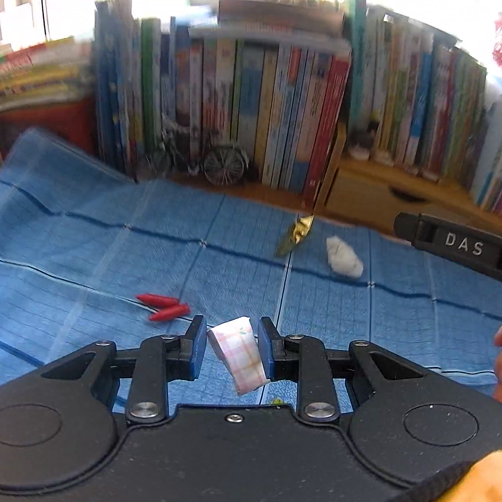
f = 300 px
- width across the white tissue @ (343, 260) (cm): 3.5
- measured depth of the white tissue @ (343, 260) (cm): 35.3
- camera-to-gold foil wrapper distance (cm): 37.1
